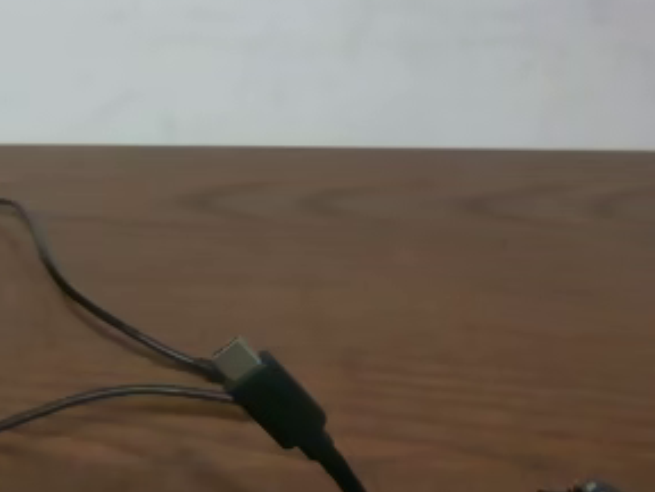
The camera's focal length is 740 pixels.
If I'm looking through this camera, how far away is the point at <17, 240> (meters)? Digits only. 0.464
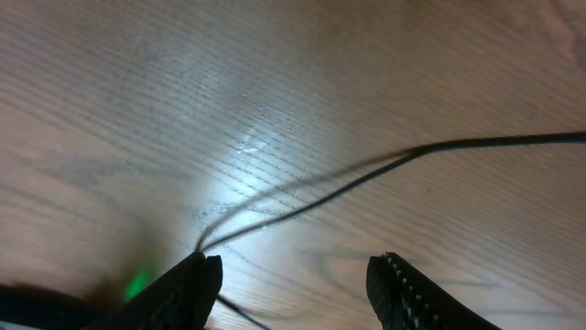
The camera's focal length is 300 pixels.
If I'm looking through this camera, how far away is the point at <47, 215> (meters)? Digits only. 0.240
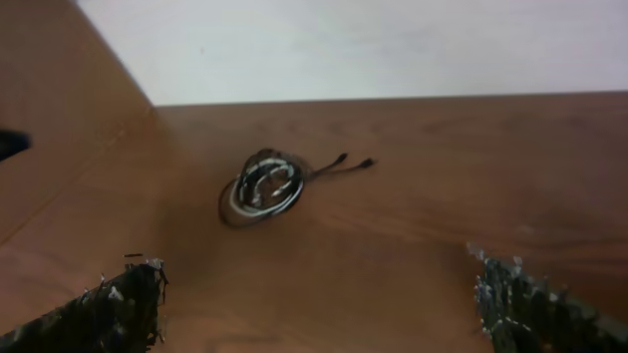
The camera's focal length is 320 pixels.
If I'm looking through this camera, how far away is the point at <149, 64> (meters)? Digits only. 0.946
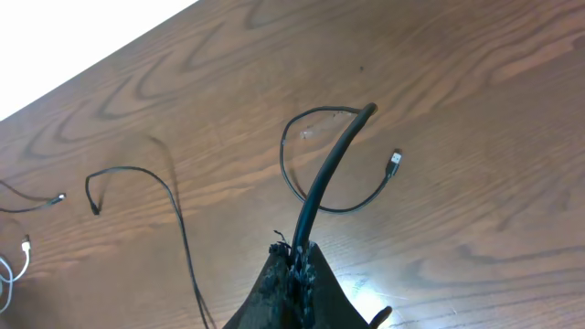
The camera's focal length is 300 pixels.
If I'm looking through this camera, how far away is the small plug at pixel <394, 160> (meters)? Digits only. 0.415
